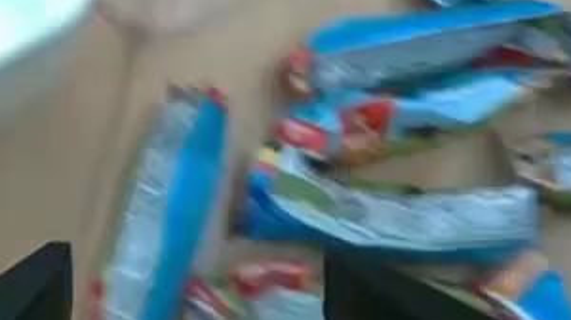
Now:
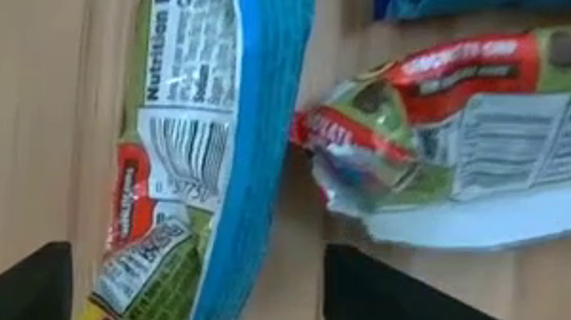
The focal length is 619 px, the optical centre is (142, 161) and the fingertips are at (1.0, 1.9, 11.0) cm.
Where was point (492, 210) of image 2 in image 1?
out of view
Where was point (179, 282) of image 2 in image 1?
out of view
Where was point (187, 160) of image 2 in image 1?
[126, 296]
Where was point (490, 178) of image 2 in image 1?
out of view
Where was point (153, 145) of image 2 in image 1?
[112, 284]
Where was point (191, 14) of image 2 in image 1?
[139, 220]
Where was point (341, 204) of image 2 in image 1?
out of view
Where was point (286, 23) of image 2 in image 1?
[187, 235]
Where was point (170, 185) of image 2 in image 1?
[118, 306]
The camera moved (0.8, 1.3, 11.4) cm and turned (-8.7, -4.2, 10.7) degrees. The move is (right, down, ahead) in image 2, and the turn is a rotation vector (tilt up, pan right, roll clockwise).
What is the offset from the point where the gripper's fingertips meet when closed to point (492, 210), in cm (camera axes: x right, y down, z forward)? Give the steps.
Match in image 1: out of view, so can't triangulate
Depth ≈ 12.6 cm
Right of the camera = (x - centre x) × depth / focal length = (492 - 142) × 12.6 / 619 = 7.1 cm
Down from the camera = (y - centre y) × depth / focal length = (210 - 161) × 12.6 / 619 = 1.0 cm
Offset = (right, down, depth) - fingertips = (7.1, 1.0, 12.6) - (1.0, 1.9, 11.0) = (6.1, -0.9, 1.6) cm
Between the fingers? no
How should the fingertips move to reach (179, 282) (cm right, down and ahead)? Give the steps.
Match in image 1: out of view, so can't triangulate
Depth ≈ 10.8 cm
Right of the camera = (x - centre x) × depth / focal length = (179 - 142) × 10.8 / 619 = 0.6 cm
Down from the camera = (y - centre y) × depth / focal length = (282 - 161) × 10.8 / 619 = 2.1 cm
Offset = (right, down, depth) - fingertips = (0.6, 2.1, 10.8) - (1.0, 1.9, 11.0) = (-0.4, 0.2, -0.2) cm
Between the fingers? yes
